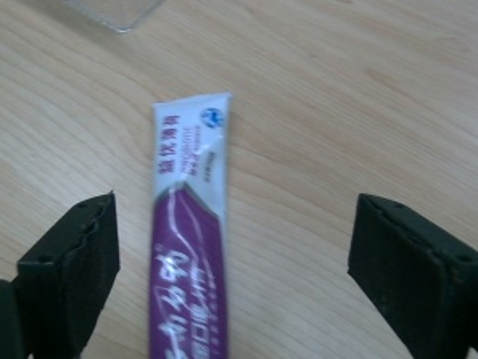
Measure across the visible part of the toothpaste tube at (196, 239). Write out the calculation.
True size ≈ 3.3 cm
Endpoints: (152, 239), (223, 240)
Size in pixels = √((223 − 152)² + (240 − 239)²) = 71 px
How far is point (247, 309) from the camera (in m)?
0.162
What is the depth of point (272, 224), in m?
0.180
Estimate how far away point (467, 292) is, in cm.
6.3
